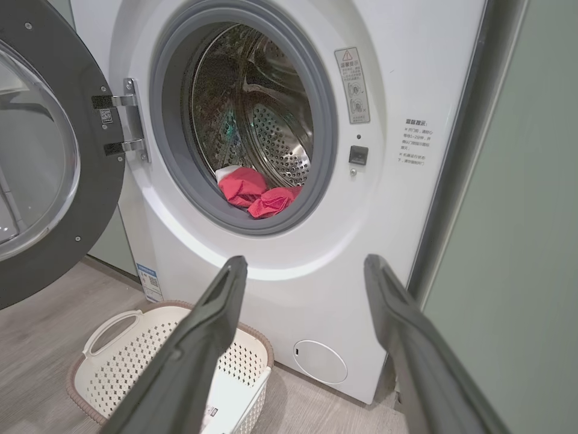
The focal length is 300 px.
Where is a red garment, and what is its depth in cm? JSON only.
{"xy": [277, 198], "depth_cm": 55.4}
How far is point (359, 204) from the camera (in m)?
0.417
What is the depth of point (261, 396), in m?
0.491
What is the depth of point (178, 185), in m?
0.568
